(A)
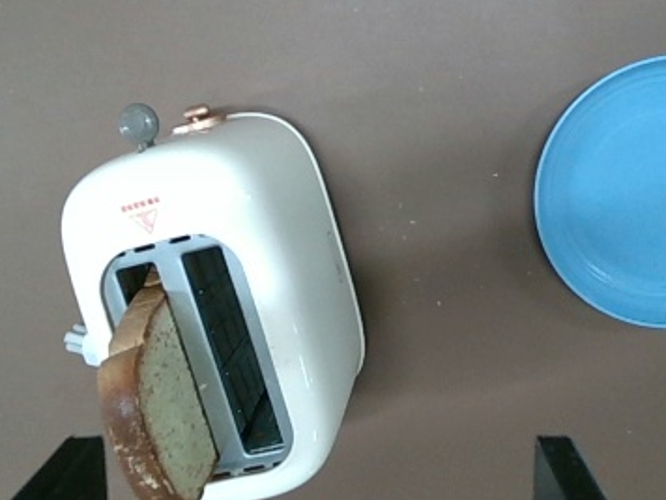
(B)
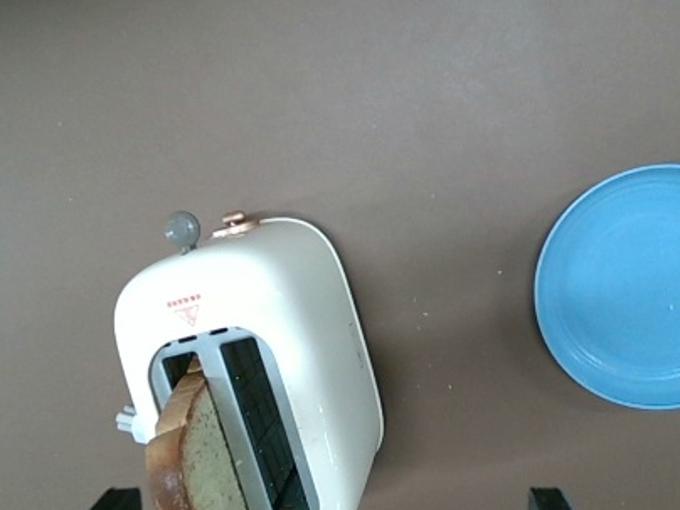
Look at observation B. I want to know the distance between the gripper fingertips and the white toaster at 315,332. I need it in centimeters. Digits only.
27.4
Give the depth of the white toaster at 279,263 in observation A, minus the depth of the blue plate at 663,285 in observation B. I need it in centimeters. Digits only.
-11.6
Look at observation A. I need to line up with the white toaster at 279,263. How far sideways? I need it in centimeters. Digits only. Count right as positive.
-4.1
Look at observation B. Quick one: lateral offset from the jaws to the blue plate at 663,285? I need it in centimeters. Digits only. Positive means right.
24.3
